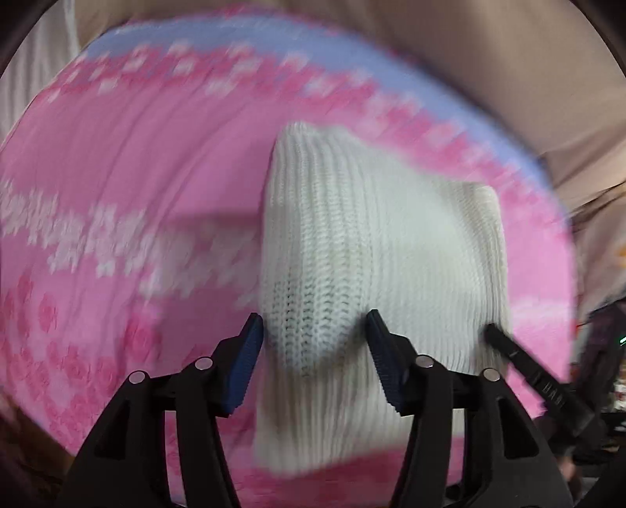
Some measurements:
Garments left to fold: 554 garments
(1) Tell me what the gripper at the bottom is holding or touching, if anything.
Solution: Its jaws are spread over a cream ribbed knit, but it isn't clear whether they are touching it.
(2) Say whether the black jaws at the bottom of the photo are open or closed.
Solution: open
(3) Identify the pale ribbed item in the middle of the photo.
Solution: a cream knitted garment
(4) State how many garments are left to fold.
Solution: There are 554 garments left to fold.
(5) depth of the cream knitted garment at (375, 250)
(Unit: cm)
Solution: 13.8cm
